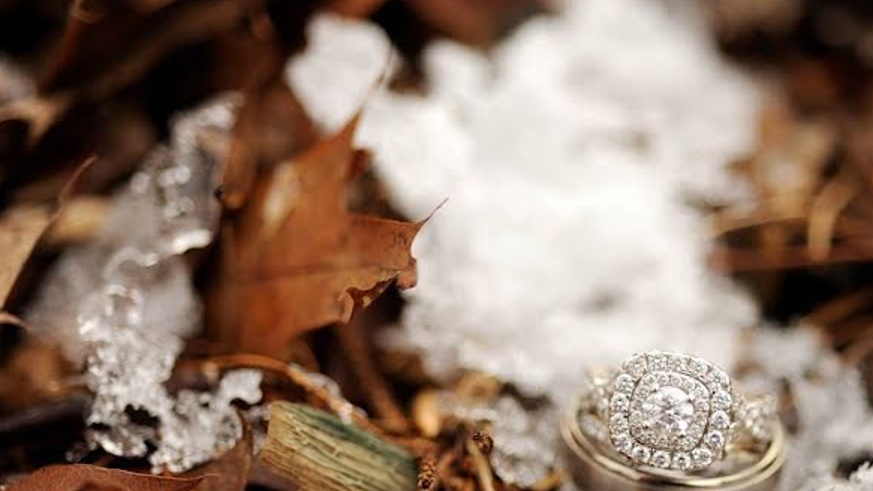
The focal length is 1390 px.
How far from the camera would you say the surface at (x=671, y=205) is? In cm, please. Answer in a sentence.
The camera sees the surface at (x=671, y=205) at a depth of 17.1 centimetres.
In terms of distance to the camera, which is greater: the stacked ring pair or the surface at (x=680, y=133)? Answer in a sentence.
In terms of distance to the camera, between the stacked ring pair and the surface at (x=680, y=133) the larger belongs to the surface at (x=680, y=133).
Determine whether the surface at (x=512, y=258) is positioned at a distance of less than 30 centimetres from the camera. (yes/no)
yes
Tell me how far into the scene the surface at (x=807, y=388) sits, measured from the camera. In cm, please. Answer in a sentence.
In camera coordinates, the surface at (x=807, y=388) has a depth of 14.6 centimetres.
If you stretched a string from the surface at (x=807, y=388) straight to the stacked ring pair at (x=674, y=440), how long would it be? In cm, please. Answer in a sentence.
Going straight from the surface at (x=807, y=388) to the stacked ring pair at (x=674, y=440) covers 2.5 centimetres.
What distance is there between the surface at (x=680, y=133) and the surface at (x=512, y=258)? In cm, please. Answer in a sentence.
The vector from the surface at (x=680, y=133) to the surface at (x=512, y=258) has a length of 3.3 centimetres.
